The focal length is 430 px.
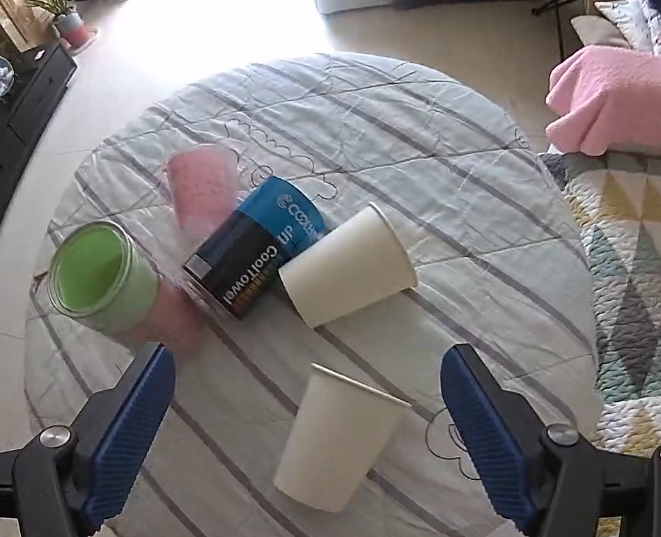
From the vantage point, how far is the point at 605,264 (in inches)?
26.88

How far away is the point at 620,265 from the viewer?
0.674 m

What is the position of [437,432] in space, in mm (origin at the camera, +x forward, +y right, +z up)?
(298, 80, -123)

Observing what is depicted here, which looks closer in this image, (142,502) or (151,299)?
(151,299)

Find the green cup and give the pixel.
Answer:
(102, 278)

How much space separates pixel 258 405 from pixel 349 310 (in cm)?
10.4

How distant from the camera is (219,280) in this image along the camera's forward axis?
310mm

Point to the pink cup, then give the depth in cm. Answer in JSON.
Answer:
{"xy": [203, 191], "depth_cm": 35.2}

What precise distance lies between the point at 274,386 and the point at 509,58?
1.613 metres

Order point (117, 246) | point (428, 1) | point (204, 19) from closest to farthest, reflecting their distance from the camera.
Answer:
point (117, 246) < point (428, 1) < point (204, 19)

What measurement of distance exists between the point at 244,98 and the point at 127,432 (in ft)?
1.471

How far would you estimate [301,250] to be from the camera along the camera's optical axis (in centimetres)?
34.4

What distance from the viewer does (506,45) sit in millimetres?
1465

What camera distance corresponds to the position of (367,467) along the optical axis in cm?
26.3

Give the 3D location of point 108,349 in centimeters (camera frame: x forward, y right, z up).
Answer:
(35.2, -20.2, -7.8)

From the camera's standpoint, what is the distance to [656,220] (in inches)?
27.17

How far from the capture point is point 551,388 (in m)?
0.300

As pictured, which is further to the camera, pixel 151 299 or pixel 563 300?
pixel 563 300

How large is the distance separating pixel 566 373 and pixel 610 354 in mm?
443
